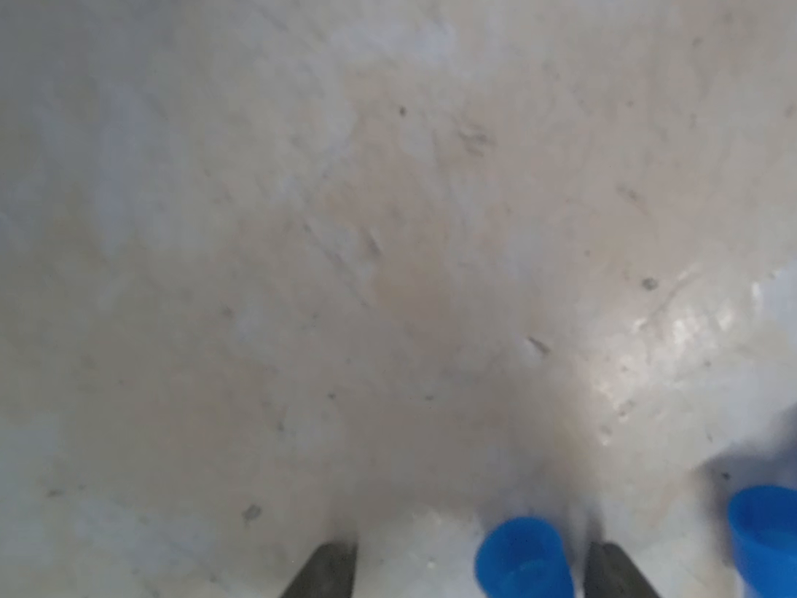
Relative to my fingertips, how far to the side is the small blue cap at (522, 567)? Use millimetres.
right by 11
